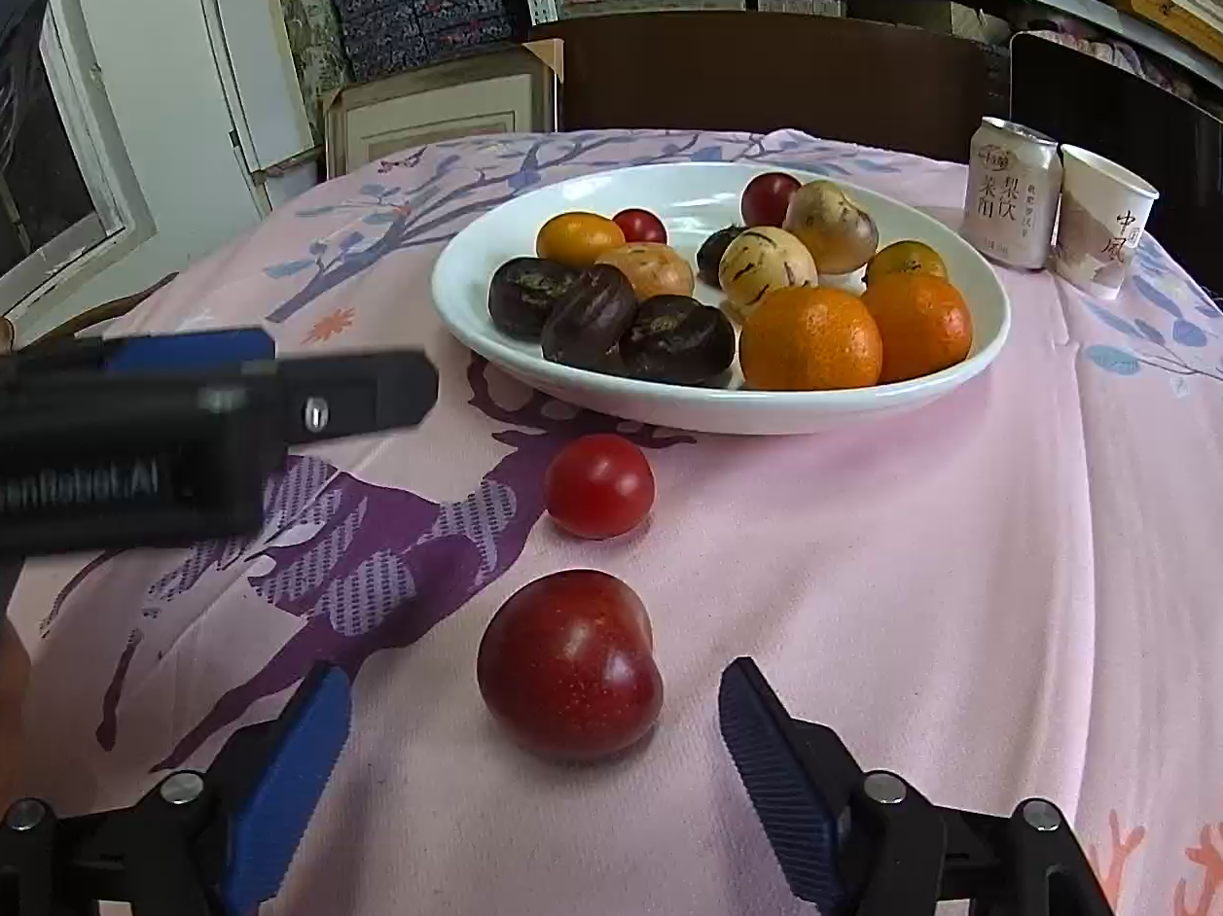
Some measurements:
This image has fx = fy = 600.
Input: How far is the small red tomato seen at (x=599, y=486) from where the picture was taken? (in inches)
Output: About 6.3 in
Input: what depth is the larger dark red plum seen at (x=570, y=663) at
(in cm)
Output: About 11.3 cm
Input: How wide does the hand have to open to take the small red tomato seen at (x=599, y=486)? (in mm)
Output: About 30 mm
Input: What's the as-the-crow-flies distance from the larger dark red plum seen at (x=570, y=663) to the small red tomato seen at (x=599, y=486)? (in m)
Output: About 0.059 m
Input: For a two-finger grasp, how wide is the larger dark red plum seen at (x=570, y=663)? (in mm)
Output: About 37 mm
